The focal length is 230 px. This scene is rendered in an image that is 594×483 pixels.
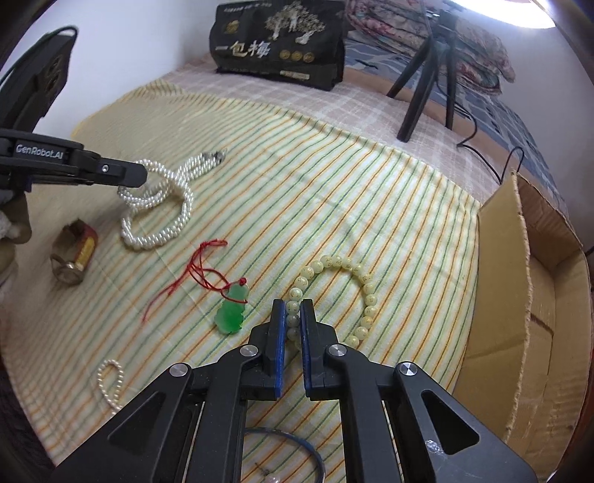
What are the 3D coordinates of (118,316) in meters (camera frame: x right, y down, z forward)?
(-0.122, 0.049, 0.122)

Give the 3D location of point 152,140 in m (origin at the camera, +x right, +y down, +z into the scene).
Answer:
(-0.161, -0.122, 0.207)

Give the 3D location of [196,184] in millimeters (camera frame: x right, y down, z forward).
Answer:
(-81, -53, 176)

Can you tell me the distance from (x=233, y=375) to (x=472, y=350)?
0.146m

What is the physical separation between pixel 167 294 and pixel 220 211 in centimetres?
7.1

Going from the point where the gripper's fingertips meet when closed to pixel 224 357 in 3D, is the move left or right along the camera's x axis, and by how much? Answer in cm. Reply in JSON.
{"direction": "left", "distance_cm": 2.6}

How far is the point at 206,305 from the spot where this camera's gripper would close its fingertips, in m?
0.053

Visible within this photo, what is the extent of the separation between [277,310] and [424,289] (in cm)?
10.3

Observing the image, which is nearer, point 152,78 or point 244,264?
point 244,264

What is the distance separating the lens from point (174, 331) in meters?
0.121

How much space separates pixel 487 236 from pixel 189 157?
279 mm

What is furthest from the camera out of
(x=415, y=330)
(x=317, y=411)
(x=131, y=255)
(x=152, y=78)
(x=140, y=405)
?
(x=152, y=78)

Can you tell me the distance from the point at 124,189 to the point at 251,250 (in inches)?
4.75

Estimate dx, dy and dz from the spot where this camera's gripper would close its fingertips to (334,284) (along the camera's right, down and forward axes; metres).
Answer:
(0.025, -0.013, 0.010)

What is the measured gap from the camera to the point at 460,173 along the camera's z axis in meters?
0.206

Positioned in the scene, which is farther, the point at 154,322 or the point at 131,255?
the point at 131,255

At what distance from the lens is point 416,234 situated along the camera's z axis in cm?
15.9

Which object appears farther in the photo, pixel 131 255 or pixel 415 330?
pixel 131 255

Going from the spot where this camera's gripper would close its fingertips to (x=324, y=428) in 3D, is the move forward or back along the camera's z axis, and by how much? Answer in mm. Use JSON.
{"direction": "back", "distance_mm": 32}

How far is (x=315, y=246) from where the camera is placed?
15.2cm

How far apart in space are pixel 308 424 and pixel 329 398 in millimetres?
55

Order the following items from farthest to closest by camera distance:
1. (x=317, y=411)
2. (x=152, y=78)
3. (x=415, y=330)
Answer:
(x=152, y=78)
(x=415, y=330)
(x=317, y=411)

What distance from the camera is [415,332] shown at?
0.123m

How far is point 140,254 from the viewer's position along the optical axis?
144 mm

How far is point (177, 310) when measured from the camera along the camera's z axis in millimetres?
127

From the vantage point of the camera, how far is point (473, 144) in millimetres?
250

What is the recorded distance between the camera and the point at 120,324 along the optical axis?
4.69 inches
